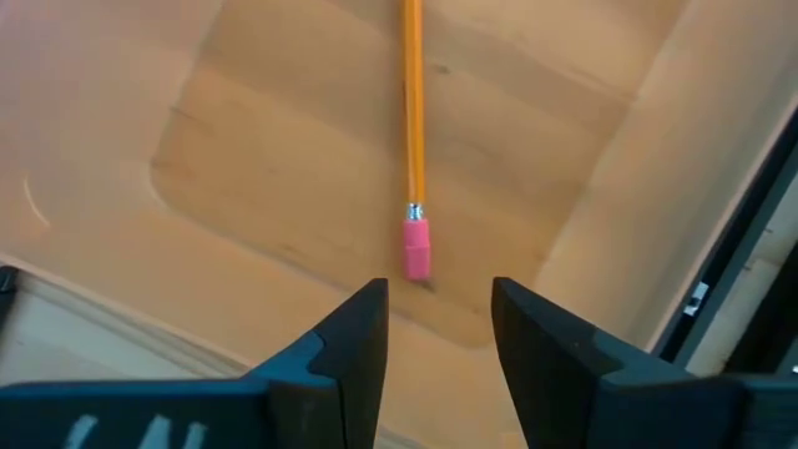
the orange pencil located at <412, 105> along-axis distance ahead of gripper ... 7.2 cm
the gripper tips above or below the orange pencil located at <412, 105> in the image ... below
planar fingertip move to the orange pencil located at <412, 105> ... 0.9 cm left and 4.4 cm up
